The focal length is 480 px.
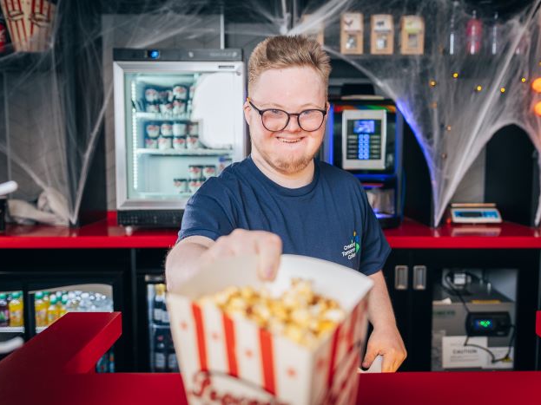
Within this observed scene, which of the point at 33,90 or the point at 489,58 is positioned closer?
the point at 489,58

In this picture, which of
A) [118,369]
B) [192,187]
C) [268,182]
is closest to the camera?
[268,182]

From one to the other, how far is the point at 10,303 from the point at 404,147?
2471mm

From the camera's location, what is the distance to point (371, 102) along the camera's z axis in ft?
8.72

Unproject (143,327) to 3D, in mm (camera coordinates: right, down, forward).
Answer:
(-668, 659, 2560)

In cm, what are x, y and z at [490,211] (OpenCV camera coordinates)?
(133, 5, 290)

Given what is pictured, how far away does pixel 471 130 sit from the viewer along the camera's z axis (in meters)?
2.58

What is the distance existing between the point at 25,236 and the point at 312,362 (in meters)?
2.41

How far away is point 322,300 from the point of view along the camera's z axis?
576 mm

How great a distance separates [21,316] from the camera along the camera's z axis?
2611mm

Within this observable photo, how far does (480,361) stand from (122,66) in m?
2.60

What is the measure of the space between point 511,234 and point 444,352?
0.73 metres

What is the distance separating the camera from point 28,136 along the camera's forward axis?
3.26 metres

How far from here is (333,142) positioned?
2674 mm

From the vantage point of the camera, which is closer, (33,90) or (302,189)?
(302,189)

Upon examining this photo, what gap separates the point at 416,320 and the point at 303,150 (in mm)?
1587

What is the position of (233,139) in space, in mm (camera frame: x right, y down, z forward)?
(-228, -388, 2964)

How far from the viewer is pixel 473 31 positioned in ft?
8.50

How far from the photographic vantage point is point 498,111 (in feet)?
8.57

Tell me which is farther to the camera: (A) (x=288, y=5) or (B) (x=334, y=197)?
(A) (x=288, y=5)

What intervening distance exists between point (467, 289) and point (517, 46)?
54.6 inches

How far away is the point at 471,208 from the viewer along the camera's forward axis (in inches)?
116

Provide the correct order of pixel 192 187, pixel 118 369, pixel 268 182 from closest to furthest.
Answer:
1. pixel 268 182
2. pixel 118 369
3. pixel 192 187
